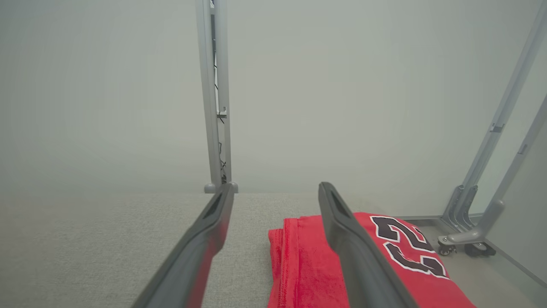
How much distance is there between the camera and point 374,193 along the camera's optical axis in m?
0.829

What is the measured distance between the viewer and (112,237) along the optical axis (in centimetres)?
31.2

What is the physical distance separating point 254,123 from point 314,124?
0.199 m

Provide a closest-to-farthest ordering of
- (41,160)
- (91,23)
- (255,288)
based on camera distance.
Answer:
1. (255,288)
2. (91,23)
3. (41,160)

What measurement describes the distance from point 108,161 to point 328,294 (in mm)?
770

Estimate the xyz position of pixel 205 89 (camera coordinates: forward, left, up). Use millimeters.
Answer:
(631, 196, 240)

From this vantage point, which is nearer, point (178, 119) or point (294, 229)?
point (294, 229)

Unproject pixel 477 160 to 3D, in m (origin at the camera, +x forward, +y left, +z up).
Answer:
(0.779, -0.793, 0.038)

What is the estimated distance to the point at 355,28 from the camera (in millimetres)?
592

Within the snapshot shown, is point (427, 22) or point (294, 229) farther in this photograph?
point (427, 22)

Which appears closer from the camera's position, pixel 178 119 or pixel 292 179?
pixel 178 119

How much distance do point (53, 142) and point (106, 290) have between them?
0.670m

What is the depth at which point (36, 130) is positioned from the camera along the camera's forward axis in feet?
2.030

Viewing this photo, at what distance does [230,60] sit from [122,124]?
37.8 centimetres

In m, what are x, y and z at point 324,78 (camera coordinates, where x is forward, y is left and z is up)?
(0.643, -0.161, 0.279)

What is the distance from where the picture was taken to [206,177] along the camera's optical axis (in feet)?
2.446

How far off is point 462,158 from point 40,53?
1404mm

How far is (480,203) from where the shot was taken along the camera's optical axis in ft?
2.685

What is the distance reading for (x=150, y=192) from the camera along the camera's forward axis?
2.429 feet

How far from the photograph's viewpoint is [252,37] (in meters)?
0.588

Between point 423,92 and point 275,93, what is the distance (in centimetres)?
48.6

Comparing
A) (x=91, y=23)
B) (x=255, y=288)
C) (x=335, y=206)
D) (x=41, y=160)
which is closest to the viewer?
(x=335, y=206)

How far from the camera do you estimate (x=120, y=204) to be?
402 mm
